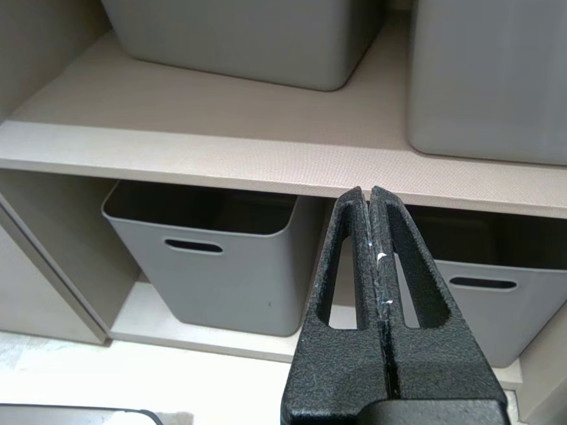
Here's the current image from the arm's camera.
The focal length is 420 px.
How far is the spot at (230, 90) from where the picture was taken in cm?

53.1 centimetres.

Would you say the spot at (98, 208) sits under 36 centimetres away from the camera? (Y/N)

N.

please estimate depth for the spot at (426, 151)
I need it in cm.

41.2 centimetres.

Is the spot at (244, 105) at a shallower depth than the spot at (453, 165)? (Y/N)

N.

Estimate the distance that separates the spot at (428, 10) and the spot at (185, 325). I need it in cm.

63.7 centimetres.

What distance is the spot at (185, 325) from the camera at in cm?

75.8 centimetres.

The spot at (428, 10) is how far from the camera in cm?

31.1 centimetres.

